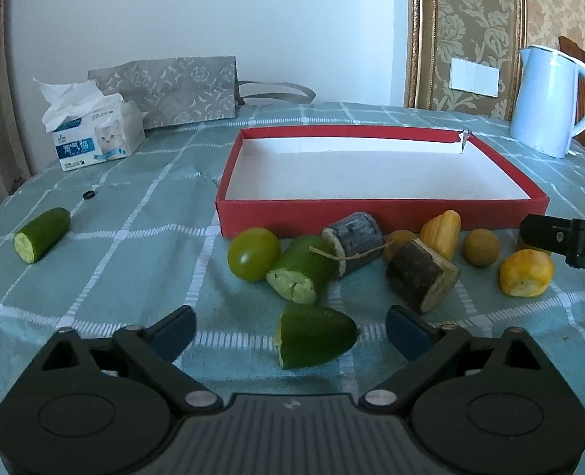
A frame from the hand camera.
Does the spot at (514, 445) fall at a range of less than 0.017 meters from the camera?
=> no
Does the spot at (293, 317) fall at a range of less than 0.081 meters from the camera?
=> no
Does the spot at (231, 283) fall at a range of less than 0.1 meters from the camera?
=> no
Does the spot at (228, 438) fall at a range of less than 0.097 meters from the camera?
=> yes
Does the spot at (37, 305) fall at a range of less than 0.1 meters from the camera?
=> no
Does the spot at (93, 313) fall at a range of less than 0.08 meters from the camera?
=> no
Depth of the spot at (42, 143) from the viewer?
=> 0.775 meters
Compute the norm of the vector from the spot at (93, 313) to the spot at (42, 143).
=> 1.038 meters
